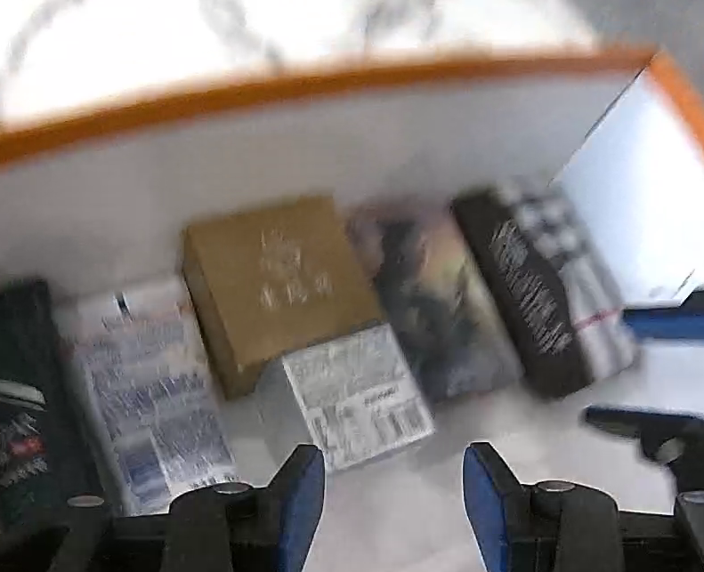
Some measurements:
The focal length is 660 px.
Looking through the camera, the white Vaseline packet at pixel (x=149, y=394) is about 0.23 m away.
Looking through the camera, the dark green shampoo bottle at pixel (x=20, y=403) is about 0.20 m away.
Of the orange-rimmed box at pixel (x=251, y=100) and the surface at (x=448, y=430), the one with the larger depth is the surface at (x=448, y=430).
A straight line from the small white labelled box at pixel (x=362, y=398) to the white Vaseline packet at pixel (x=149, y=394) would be 0.08 m long.
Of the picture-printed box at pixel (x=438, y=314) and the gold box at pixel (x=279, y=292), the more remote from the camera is the picture-printed box.
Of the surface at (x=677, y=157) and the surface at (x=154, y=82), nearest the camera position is the surface at (x=677, y=157).
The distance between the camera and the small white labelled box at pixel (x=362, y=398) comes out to 0.22 m.
